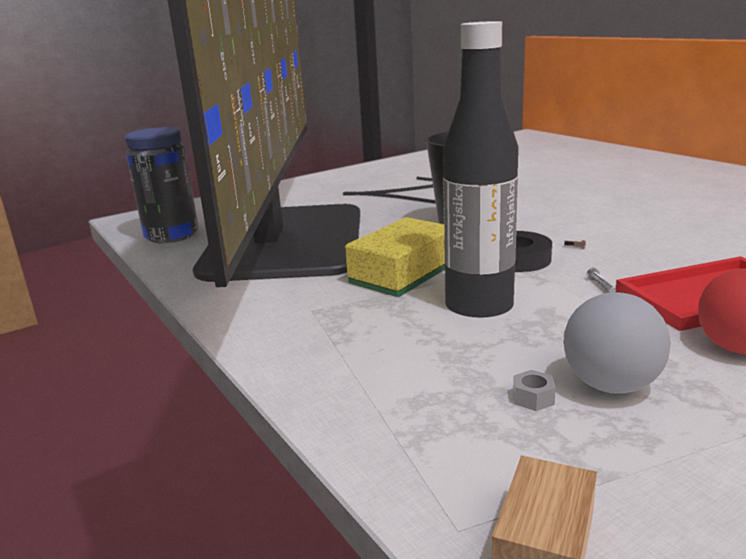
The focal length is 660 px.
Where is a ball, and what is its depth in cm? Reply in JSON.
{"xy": [617, 342], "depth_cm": 40.5}
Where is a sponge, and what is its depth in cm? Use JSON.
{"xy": [397, 256], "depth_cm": 58.6}
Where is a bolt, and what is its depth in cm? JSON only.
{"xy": [597, 277], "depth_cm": 59.9}
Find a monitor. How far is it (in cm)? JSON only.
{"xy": [252, 143], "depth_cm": 57.1}
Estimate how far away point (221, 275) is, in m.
0.46
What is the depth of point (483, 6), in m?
3.50
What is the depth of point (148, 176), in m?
0.74
